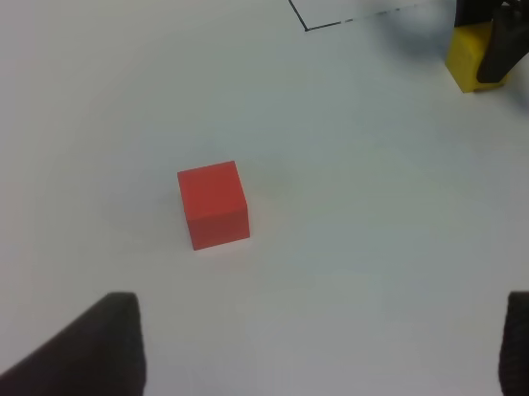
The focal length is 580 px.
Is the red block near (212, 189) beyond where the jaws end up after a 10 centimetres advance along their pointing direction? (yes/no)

Yes

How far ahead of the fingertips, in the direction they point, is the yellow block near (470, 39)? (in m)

The yellow block near (470, 39): 0.379 metres.

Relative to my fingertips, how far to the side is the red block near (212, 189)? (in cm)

That's 6.8 centimetres left.

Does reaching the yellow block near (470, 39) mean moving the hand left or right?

I'm going with right.

